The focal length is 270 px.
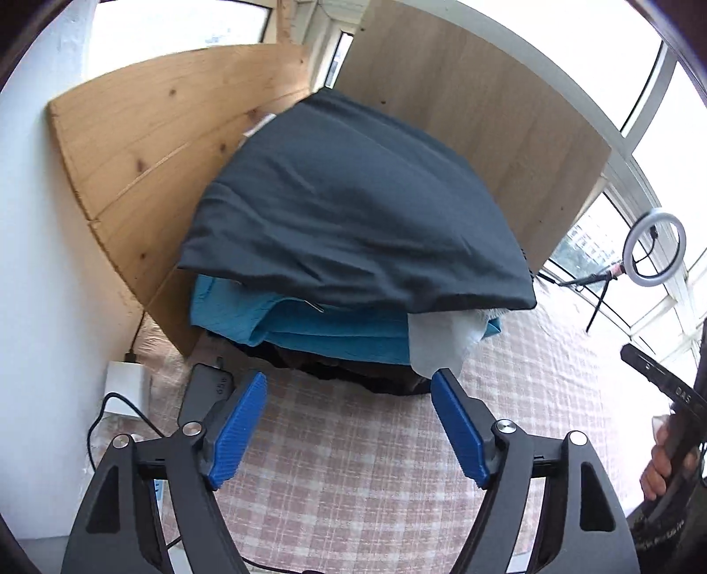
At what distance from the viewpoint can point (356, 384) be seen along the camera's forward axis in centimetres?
27.7

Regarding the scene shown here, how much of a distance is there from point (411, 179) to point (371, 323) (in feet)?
0.35

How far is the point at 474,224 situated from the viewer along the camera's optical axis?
178mm

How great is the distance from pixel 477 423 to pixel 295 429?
0.668 ft

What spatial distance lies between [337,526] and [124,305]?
0.29m

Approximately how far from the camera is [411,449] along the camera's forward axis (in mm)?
240

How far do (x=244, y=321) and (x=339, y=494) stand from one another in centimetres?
17.3

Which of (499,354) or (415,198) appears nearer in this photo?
(415,198)

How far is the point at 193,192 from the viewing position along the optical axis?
20.4 cm

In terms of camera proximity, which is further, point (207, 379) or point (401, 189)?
point (207, 379)

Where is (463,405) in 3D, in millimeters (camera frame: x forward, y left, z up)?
(81, -39, -36)

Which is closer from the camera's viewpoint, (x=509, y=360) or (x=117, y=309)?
(x=117, y=309)

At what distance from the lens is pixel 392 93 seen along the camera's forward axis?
32.6 centimetres

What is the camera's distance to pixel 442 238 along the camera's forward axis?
157 mm

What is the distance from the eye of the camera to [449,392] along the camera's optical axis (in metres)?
0.09

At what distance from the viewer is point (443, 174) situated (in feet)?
0.70

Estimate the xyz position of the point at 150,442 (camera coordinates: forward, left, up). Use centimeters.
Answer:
(6.1, 6.4, -4.6)
